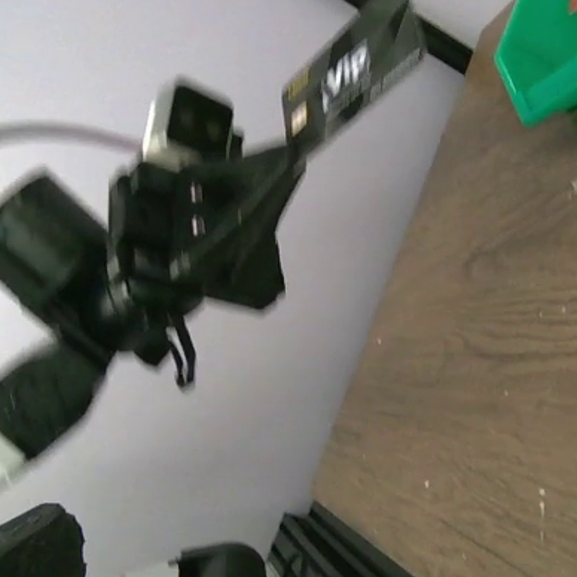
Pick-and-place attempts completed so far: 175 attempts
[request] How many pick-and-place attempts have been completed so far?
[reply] So far, 175 attempts have been completed.
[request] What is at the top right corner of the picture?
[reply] It is part of a bright green, plastic-looking object with angled sides.
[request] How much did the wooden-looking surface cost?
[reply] I can't tell its price from the photo.
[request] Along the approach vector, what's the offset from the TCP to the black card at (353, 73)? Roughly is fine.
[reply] About 207 millimeters.
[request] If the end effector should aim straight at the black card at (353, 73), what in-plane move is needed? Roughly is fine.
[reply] Right 0 millimeters, then up 67 millimeters.
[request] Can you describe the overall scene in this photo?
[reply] A black robotic arm with a gripper is holding up a dark card against a plain, pale background. To the right is a brown wood-grain surface with small light specks on it, and part of a green object shows at the upper right. The view is tilted, and the arm looks somewhat blurry.
